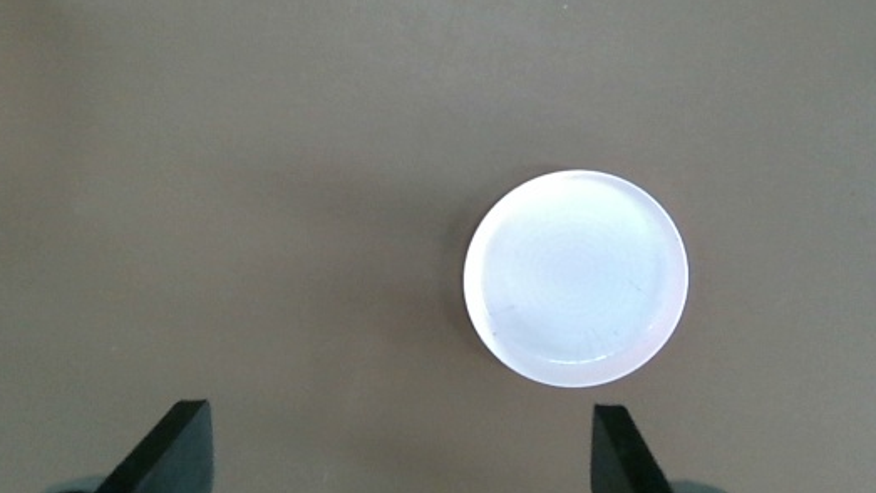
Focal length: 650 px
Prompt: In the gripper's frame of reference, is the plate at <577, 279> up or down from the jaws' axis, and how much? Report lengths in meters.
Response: 0.066 meters down

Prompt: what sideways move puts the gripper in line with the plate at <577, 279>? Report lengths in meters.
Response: 0.121 meters right

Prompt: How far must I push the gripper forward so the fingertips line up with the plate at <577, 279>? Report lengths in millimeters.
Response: approximately 382 millimeters

